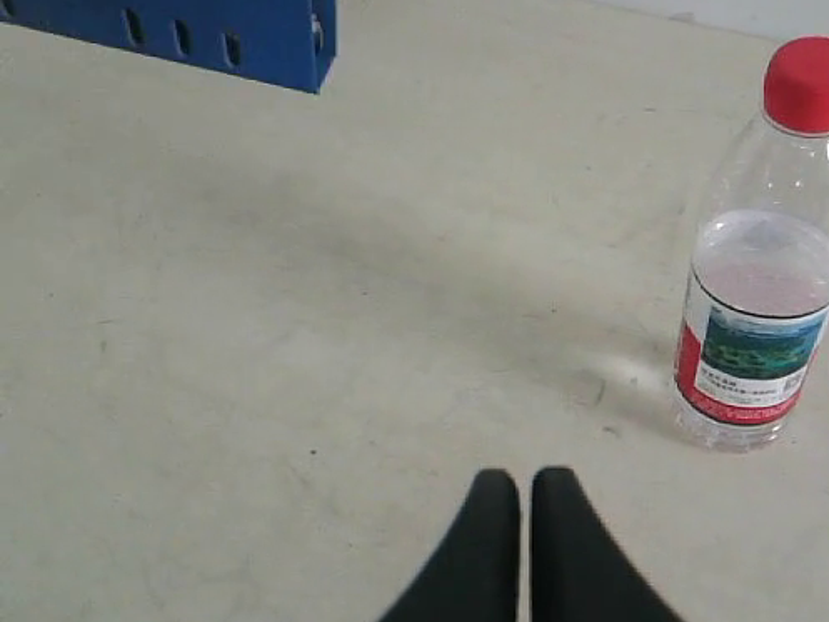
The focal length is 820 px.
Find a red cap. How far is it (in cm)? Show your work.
Pixel: (818, 74)
Opposite edges: (802, 133), (826, 37)
Apparent size = sqrt((826 - 802)^2 + (133 - 37)^2) = 99 px
Actual size: about 3.3 cm
Distance = focal length * actual size / apparent size = 820 * 3.3 / 99 = 27.3 cm
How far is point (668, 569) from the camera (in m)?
0.400
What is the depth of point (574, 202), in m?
0.564
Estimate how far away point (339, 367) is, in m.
0.485
